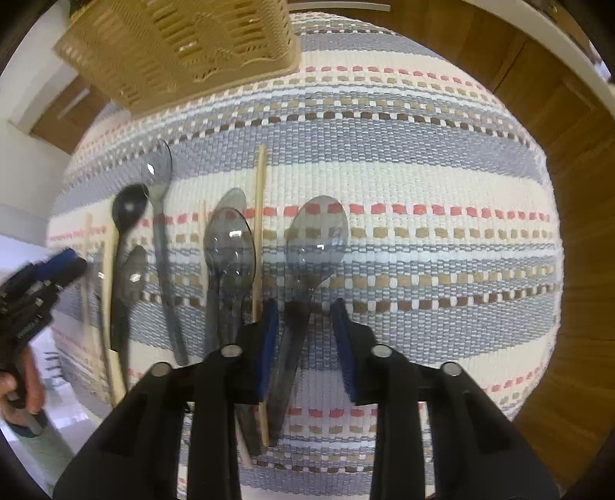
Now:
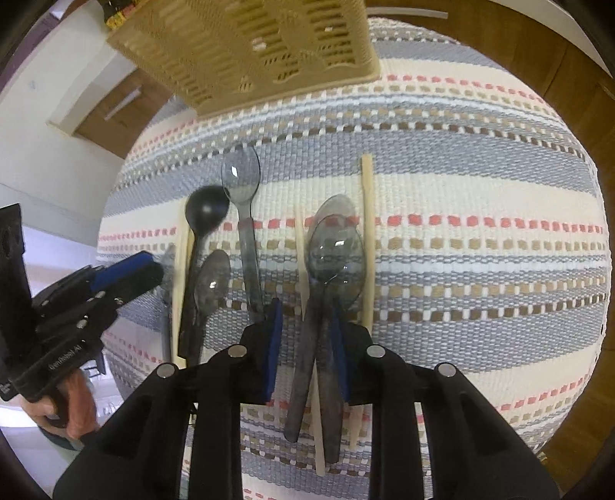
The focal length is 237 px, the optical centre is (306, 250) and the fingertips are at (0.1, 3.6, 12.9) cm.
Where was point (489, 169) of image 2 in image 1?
[403, 155]
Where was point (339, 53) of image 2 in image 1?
[254, 49]
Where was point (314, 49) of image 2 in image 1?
[230, 46]
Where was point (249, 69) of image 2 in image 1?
[171, 70]
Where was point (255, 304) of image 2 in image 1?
[166, 296]
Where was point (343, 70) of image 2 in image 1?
[259, 65]
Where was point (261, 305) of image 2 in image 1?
[171, 298]
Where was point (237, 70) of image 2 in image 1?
[161, 72]
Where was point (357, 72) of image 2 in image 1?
[273, 67]
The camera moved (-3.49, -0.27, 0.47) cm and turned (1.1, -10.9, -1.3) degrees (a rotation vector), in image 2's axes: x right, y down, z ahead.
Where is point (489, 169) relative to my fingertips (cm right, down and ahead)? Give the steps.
Same point in image 1: (403, 155)
Lens distortion: too large to triangulate
Depth ≈ 11.8 cm
Right of the camera ≈ 12.4 cm
Down from the camera ≈ -5.5 cm
Offset = (right, down, depth) - fingertips = (12.4, -5.5, 11.8) - (0.1, 3.6, 12.9) = (12.3, -9.1, -1.1) cm
Between the fingers? no
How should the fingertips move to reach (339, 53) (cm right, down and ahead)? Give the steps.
Same point in image 1: (254, 49)
Lens distortion: too large to triangulate
Depth ≈ 12.8 cm
Right of the camera ≈ 2.4 cm
Down from the camera ≈ -14.4 cm
Offset = (right, down, depth) - fingertips = (2.4, -14.4, 12.8) - (0.1, 3.6, 12.9) = (2.3, -18.0, -0.1) cm
Between the fingers? no
